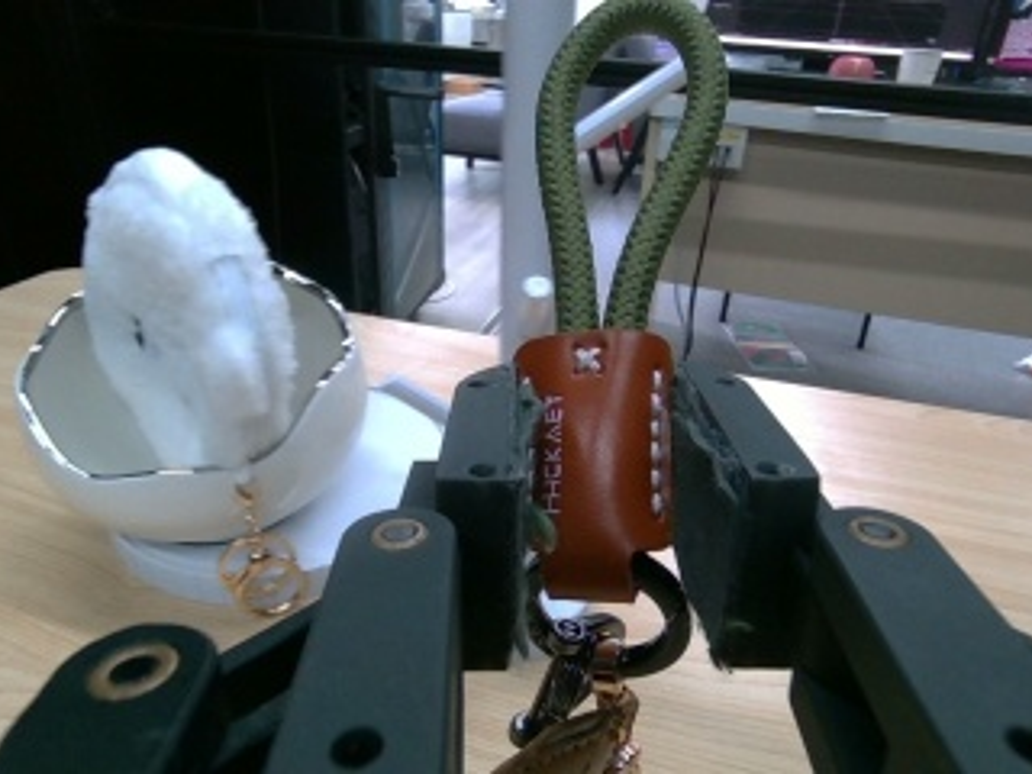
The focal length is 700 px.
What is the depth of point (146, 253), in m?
0.243
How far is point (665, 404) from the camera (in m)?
0.097
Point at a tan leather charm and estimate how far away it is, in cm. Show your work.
Pixel: (601, 372)
Endpoints: (595, 333), (595, 598)
Apparent size = 598 − 333 = 265 px
True size ≈ 3.5 cm
Depth = focal length × true size / apparent size = 700 × 3.5 / 265 = 9.2 cm
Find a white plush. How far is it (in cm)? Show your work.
Pixel: (188, 307)
Endpoints: (124, 160), (244, 460)
Apparent size = √((244 − 124)² + (460 − 160)²) = 323 px
True size ≈ 11.6 cm
Depth = focal length × true size / apparent size = 700 × 11.6 / 323 = 25.1 cm
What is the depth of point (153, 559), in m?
0.295
